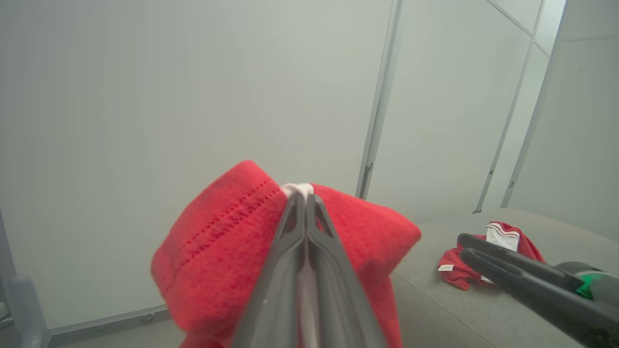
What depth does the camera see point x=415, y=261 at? Around 557 mm.
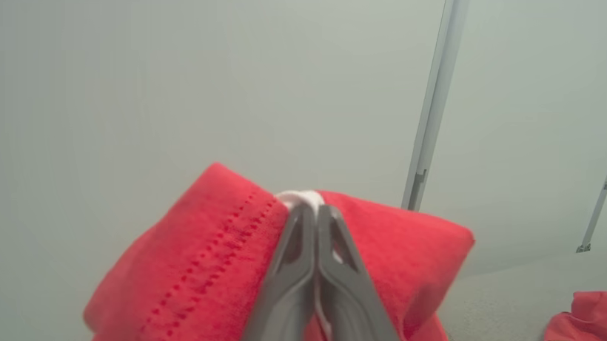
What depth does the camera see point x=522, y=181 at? Around 1085 mm.
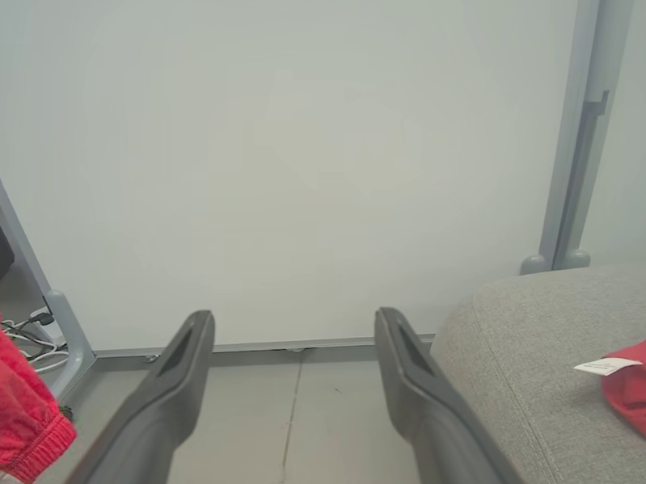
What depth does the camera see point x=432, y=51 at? Around 621 mm.
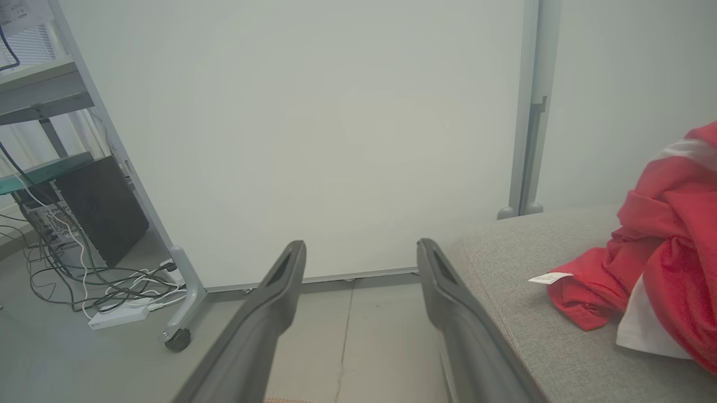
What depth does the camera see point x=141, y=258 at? Around 1357 mm.
